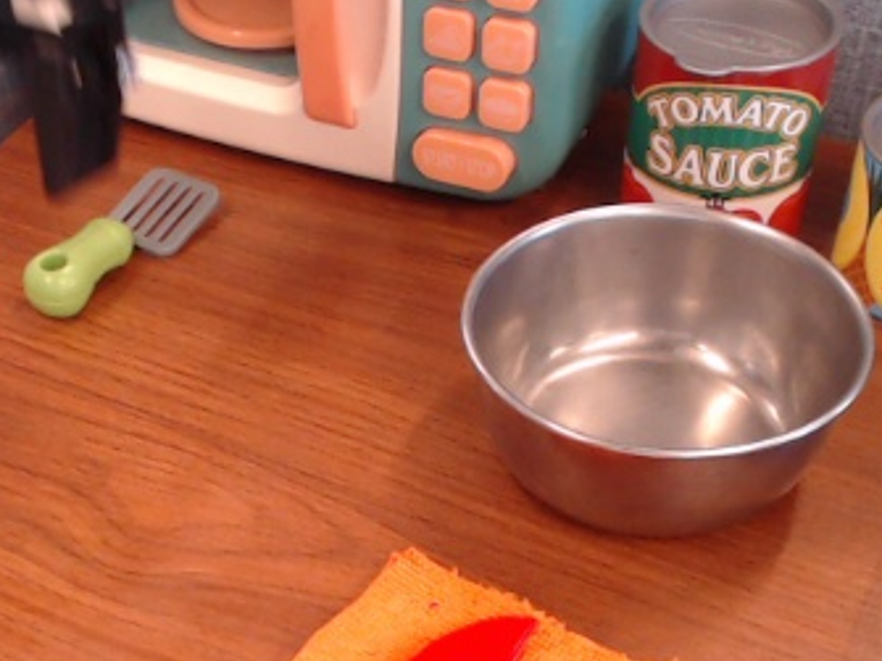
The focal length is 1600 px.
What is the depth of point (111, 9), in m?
0.445
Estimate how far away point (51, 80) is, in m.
0.453
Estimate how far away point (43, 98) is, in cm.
45.8
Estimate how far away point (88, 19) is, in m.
0.451
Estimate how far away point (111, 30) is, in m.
0.448
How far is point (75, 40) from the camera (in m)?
0.448
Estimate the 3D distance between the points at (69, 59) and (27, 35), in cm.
2.4
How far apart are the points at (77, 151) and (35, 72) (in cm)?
2.5
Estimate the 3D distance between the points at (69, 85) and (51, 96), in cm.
0.8
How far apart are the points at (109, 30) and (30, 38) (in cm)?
2.9
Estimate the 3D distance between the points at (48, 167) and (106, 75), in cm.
3.6
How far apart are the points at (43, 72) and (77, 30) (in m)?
0.015
